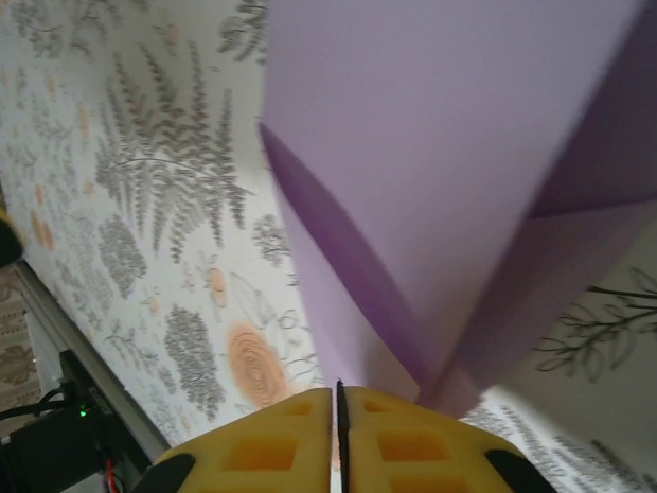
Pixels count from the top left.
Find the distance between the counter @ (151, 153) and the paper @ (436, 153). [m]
0.151 m
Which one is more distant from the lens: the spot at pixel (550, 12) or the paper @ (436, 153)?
The paper @ (436, 153)
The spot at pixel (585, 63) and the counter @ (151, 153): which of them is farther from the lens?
The counter @ (151, 153)
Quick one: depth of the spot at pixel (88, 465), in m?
0.348 m
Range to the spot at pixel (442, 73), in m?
0.090 m
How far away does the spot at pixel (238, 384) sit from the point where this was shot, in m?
0.186 m
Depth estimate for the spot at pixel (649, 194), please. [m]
0.069 m
